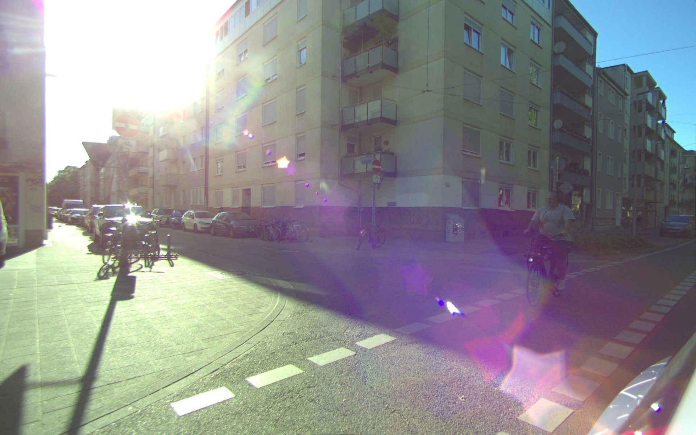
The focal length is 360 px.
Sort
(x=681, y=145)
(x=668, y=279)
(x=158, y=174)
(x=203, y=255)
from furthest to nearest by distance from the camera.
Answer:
(x=681, y=145)
(x=158, y=174)
(x=203, y=255)
(x=668, y=279)

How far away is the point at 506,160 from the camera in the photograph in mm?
21418

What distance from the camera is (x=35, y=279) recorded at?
7.21 metres

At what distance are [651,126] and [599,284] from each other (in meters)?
49.5

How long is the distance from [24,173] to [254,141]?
47.8ft

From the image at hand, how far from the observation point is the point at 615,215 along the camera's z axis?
3661cm

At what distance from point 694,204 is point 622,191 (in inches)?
2460

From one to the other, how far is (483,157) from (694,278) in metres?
12.1

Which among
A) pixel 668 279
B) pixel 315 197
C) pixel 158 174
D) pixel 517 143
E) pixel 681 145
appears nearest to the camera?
pixel 668 279

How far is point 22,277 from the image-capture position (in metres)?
7.23

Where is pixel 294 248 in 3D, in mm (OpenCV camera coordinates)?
(-1873, 1320, 13860)

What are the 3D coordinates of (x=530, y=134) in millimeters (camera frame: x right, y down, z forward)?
(12243, -4986, 23578)

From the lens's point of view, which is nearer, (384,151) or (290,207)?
(384,151)

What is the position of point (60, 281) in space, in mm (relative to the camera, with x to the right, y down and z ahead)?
(-5647, 1298, 7177)

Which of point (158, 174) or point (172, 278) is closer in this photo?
point (172, 278)

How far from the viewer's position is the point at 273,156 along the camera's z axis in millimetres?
24246

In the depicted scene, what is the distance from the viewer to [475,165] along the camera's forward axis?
19269 mm

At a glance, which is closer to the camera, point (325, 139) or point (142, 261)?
point (142, 261)

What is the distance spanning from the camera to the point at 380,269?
9.08 meters

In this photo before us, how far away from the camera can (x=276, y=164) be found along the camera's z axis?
23775 millimetres

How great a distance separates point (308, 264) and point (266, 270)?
4.46 ft

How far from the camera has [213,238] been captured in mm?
18517

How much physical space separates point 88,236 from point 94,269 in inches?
476
